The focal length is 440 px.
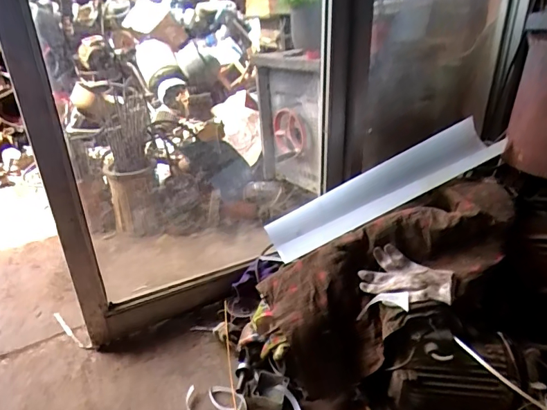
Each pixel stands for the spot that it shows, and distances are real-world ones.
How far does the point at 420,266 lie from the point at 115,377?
2.525 ft

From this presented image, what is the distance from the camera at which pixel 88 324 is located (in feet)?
3.639

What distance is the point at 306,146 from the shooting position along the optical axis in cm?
150.3

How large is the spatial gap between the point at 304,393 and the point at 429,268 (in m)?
0.399

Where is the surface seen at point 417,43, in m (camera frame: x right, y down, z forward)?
(0.452, -0.504, 1.362)

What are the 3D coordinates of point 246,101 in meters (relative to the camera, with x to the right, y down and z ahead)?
(-0.118, -0.445, 1.872)

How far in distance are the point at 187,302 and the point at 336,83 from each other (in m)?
0.714

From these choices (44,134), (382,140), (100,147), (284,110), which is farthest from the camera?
(100,147)

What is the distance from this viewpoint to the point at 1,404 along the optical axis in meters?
1.003

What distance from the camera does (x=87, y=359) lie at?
109.9cm

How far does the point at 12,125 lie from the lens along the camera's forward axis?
2.333 metres

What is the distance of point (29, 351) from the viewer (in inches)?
44.58

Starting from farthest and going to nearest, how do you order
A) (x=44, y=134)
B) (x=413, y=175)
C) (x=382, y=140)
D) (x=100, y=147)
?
(x=100, y=147) > (x=382, y=140) > (x=413, y=175) > (x=44, y=134)

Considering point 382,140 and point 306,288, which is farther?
point 382,140

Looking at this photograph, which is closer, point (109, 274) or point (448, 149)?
point (448, 149)

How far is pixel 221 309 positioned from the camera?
1217 millimetres

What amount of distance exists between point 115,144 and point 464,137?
111.9cm

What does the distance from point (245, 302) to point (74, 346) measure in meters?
0.461

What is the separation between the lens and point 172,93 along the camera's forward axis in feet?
8.456

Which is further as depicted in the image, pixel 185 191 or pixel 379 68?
pixel 379 68

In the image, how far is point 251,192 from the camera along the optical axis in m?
1.806

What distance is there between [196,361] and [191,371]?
0.104ft

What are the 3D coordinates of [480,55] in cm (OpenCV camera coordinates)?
(72.4, -52.3, 152.0)
